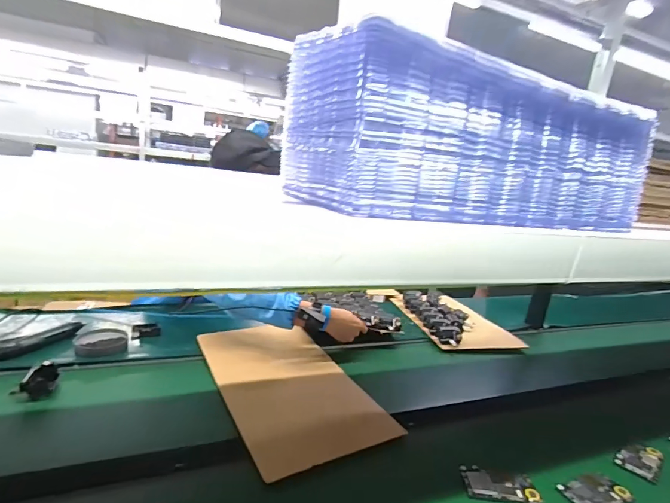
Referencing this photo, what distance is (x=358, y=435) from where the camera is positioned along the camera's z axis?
30.90 inches

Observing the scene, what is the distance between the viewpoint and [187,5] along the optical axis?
792 millimetres

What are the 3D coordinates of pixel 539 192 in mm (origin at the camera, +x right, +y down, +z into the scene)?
(206, -60, 389)

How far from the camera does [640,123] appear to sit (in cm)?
44.7

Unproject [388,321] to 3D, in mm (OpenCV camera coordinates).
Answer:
(159, 208, 1135)

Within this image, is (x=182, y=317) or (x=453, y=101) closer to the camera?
(x=453, y=101)

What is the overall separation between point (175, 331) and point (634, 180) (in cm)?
101.2

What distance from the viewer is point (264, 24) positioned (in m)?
0.862

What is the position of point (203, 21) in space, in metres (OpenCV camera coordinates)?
(-0.279, -0.488, 0.808)

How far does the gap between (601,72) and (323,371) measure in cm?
127.4

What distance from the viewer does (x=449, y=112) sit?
32.7 cm

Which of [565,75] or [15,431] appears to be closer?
[15,431]

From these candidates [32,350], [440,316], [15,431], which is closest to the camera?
[15,431]

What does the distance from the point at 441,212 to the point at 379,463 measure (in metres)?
0.616

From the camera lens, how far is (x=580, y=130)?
0.402 m

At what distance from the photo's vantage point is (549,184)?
0.397m

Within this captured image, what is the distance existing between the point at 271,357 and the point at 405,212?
0.741 meters

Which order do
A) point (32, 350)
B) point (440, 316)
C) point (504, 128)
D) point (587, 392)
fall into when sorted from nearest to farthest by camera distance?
point (504, 128) < point (32, 350) < point (587, 392) < point (440, 316)

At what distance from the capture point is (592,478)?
2.303 feet

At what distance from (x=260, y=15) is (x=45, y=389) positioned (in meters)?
0.894

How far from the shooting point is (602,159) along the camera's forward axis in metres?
0.419

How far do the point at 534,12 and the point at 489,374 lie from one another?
1241 millimetres

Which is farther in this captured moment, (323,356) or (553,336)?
(553,336)
